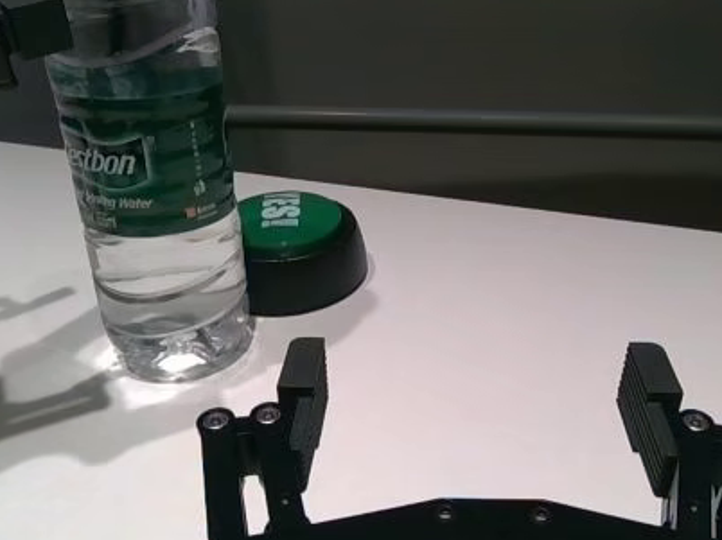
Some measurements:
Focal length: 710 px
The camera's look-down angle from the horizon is 31 degrees.
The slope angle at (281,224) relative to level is 12 degrees.
